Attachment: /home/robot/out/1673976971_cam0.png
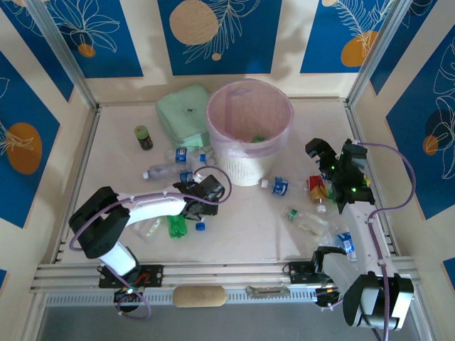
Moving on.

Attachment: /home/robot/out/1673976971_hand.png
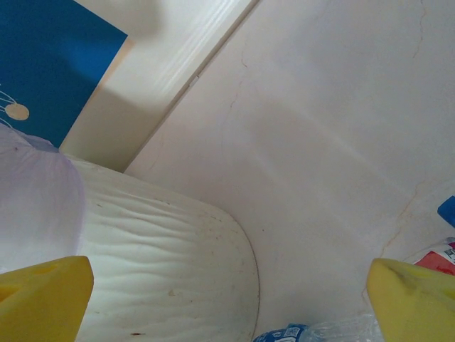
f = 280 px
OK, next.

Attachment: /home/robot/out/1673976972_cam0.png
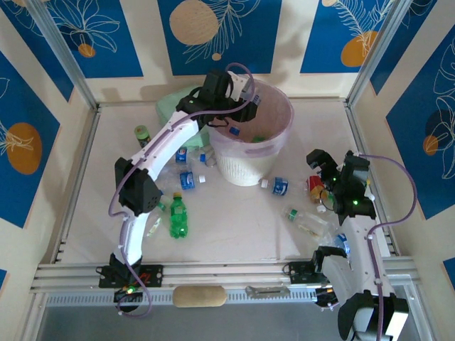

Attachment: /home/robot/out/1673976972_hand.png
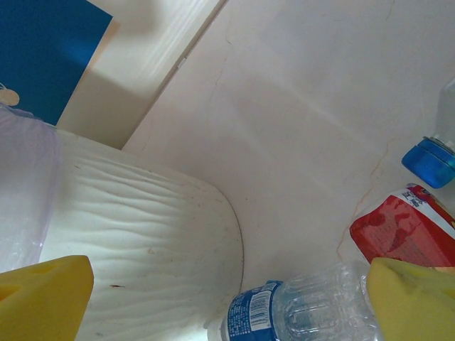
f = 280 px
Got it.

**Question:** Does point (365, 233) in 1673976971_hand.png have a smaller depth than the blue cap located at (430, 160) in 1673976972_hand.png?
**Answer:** no

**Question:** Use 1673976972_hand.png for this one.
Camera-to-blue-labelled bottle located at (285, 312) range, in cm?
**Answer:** ~20.9 cm

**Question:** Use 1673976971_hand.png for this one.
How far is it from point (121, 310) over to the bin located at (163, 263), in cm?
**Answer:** ~4.6 cm

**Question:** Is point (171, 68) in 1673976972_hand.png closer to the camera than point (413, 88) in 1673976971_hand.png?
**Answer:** no

